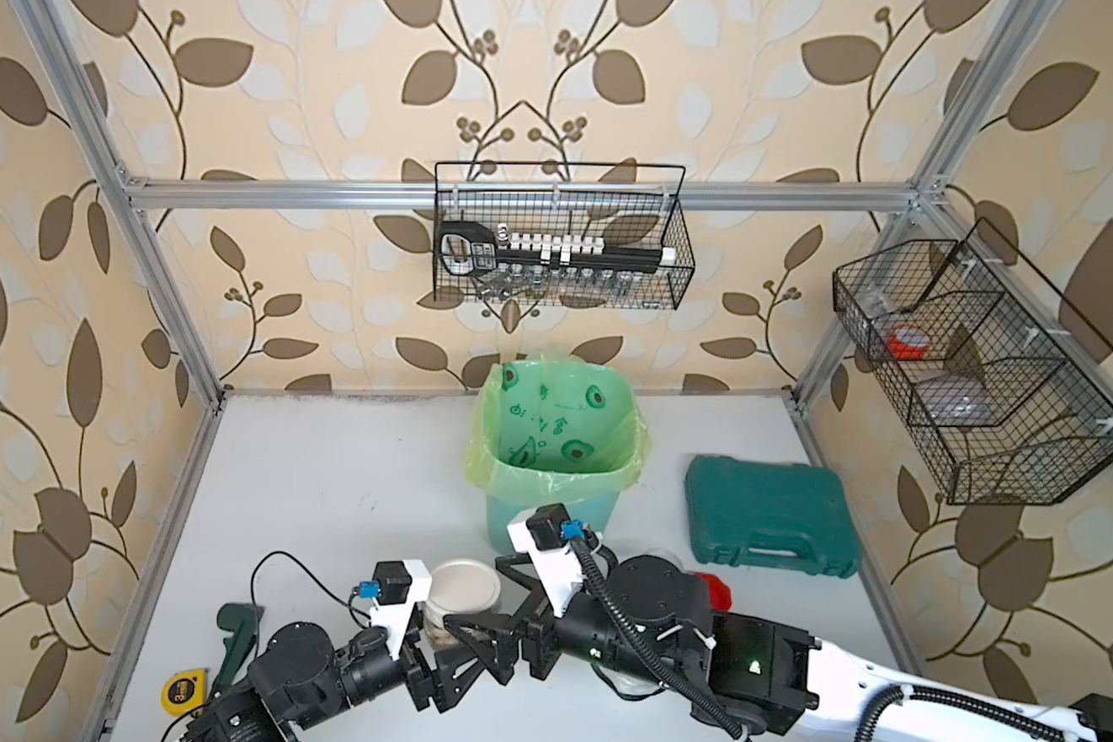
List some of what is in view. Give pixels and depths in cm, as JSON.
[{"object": "yellow-green bin liner bag", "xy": [549, 434], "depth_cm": 100.3}, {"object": "green plastic tool case", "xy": [780, 515], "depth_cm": 98.3}]
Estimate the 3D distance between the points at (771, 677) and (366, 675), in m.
0.346
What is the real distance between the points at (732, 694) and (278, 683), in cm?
35.6
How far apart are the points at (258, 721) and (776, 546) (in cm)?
81.5
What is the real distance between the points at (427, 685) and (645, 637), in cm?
22.3
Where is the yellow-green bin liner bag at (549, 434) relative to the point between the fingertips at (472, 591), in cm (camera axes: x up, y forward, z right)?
17.1, 38.7, 12.5
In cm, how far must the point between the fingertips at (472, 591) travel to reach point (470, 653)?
6.0
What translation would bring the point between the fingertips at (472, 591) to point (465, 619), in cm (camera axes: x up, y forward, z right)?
-1.2, -6.1, -0.7
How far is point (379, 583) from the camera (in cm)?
55.6
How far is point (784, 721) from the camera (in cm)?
45.3
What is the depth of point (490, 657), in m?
0.555
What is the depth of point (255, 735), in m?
0.542
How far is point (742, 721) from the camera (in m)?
0.458
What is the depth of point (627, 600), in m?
0.457
